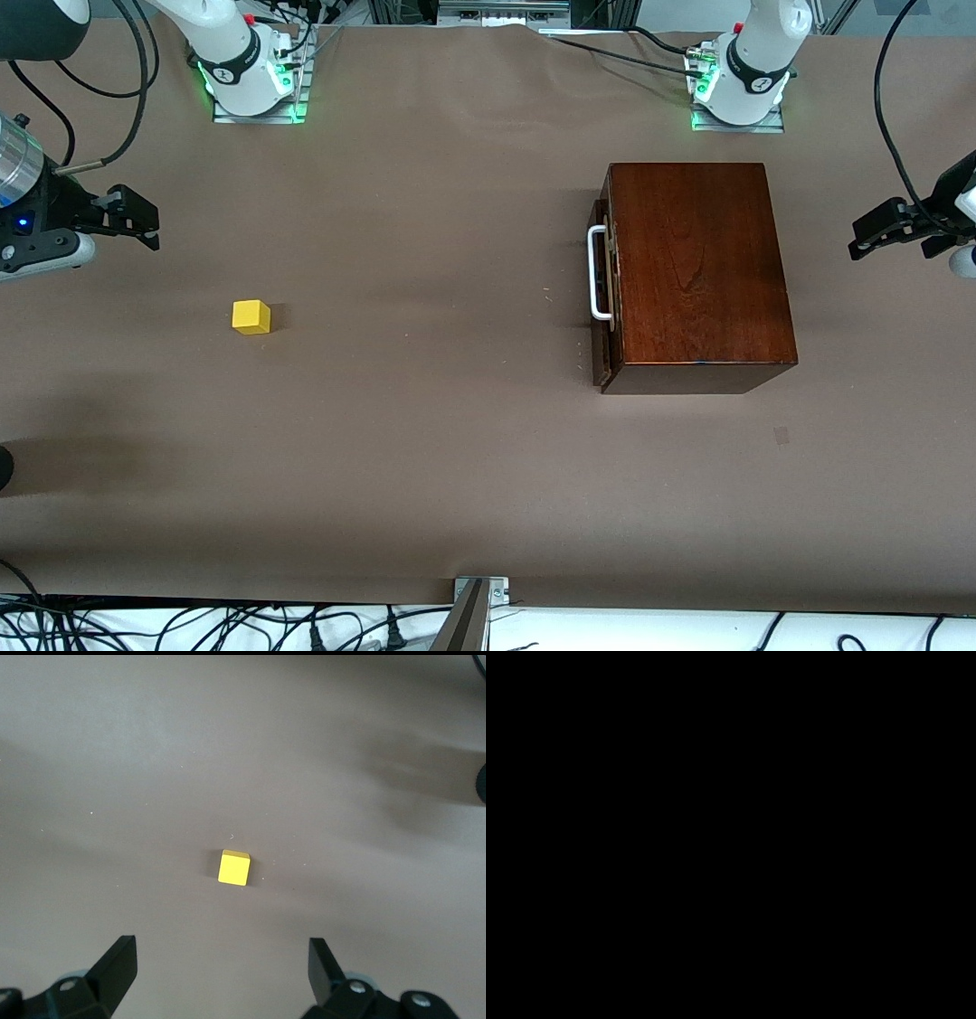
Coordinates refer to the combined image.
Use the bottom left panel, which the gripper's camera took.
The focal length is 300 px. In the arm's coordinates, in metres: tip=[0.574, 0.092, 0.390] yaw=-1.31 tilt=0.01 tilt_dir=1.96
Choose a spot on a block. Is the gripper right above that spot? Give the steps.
Block: at (233, 867)
Going straight down, the gripper lands at: (240, 844)
Gap right in the picture ~ -0.010 m
Gap up in the picture ~ -0.031 m
Picture right, in the arm's axes = (cos(yaw), sin(yaw)) = (cos(-1.31), sin(-1.31)) = (0.258, -0.966)
Picture up, in the arm's axes = (-sin(yaw), cos(yaw)) = (0.966, 0.258)
Move = gap right * picture right + gap up * picture up = -0.010 * (0.258, -0.966) + (-0.031) * (0.966, 0.258) = (-0.033, 0.002) m
Goal = tip + move = (0.574, 0.092) + (-0.033, 0.002) = (0.541, 0.094) m
Distance to move = sqrt((-0.033)**2 + 0.002**2) = 0.033 m
Lined up (within 0.02 m)? 0.033 >= 0.02, so no
